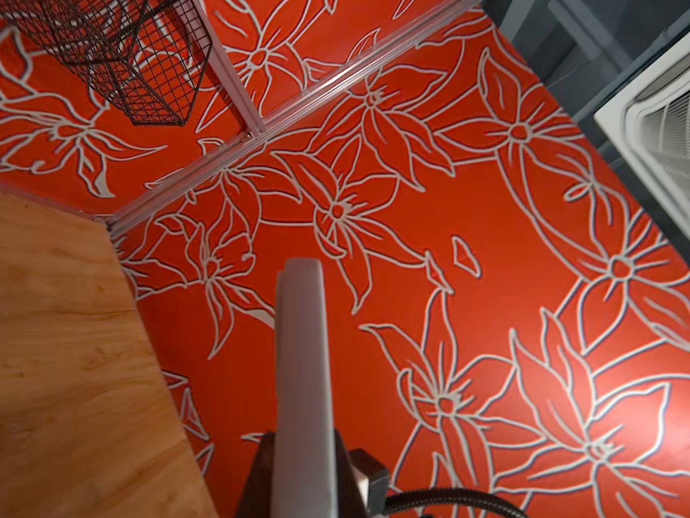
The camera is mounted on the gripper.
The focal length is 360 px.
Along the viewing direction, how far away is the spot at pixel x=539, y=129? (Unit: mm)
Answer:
About 773 mm from the camera.
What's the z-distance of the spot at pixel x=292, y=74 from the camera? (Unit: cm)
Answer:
71.1 cm.
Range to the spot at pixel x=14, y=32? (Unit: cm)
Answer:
Roughly 35.9 cm from the viewpoint.
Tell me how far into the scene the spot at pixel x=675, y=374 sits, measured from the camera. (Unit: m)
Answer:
It's 0.718 m away.
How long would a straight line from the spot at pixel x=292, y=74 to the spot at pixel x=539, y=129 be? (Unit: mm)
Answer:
That's roughly 500 mm.
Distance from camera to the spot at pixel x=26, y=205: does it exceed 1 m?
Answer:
No
